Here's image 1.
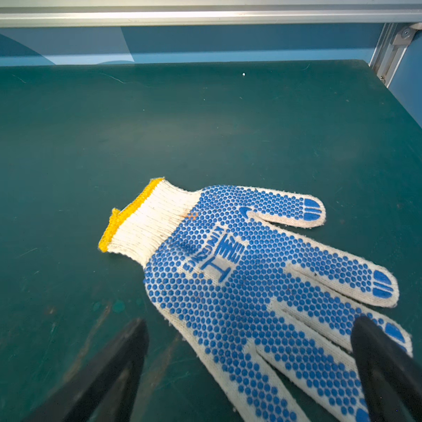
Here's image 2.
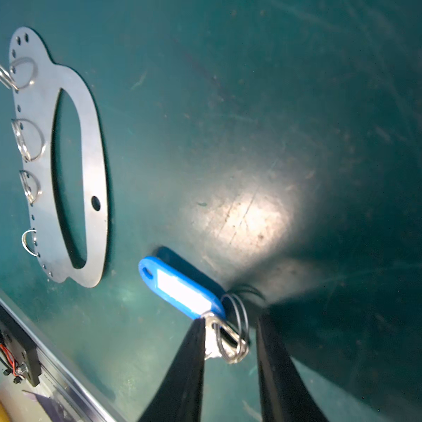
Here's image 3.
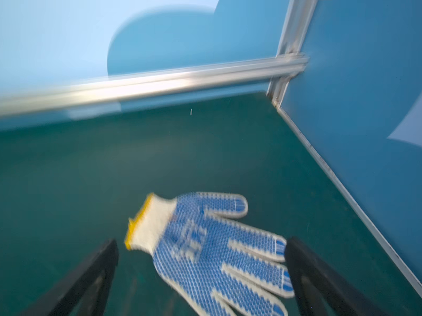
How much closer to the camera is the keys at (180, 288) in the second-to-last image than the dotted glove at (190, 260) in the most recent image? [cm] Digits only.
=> 11.8
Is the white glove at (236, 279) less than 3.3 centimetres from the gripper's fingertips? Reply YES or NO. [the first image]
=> NO
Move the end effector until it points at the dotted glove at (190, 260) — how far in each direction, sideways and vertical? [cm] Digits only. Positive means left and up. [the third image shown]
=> [0.8, -13.7]
